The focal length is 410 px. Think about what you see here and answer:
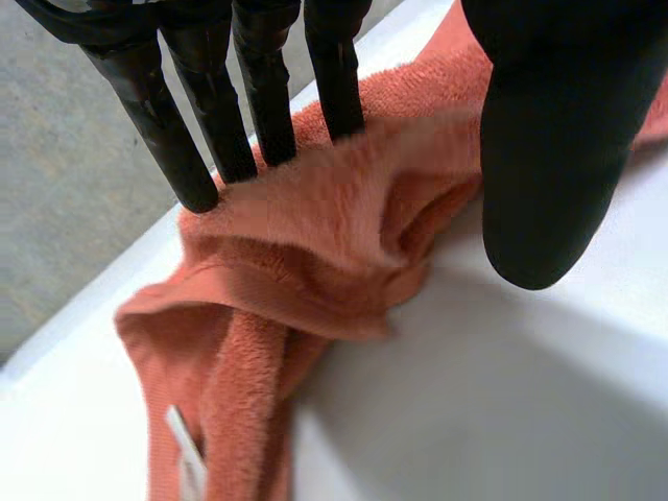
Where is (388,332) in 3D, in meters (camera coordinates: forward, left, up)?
(0.167, -0.022, -0.032)

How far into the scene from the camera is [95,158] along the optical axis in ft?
1.832

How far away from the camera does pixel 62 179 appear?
54.8 cm

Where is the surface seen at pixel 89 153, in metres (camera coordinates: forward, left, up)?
(0.554, 0.335, 0.137)

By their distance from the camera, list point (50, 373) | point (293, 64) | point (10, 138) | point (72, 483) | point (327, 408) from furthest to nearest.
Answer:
point (293, 64)
point (10, 138)
point (50, 373)
point (72, 483)
point (327, 408)

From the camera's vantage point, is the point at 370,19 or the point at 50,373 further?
the point at 370,19

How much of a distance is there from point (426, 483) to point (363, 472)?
2.2 centimetres

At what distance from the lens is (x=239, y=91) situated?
0.619 m

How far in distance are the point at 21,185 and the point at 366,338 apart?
22.42 inches

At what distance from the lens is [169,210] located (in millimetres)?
618

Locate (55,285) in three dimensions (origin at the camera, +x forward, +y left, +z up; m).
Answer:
(0.578, 0.397, -0.045)

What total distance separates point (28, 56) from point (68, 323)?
33.1 cm

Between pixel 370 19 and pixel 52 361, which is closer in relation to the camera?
pixel 52 361

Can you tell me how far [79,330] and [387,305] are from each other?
401 mm

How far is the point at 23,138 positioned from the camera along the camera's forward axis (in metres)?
0.518

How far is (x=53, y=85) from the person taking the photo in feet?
1.697

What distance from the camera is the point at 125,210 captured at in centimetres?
59.3

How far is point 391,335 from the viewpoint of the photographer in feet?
0.542

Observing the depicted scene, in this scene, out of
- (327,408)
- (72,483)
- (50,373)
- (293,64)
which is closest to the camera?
(327,408)

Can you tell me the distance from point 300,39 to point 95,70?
29.5 centimetres

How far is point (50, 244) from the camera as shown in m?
0.562

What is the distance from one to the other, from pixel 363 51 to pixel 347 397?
1.778 ft

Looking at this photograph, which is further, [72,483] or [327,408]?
[72,483]
